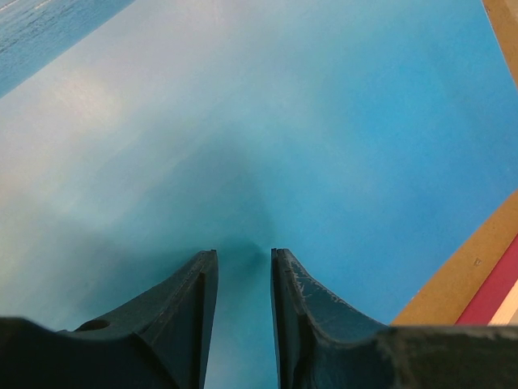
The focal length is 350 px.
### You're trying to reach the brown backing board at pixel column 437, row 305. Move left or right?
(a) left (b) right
b

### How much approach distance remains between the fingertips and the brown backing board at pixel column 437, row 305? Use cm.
0.7 centimetres.

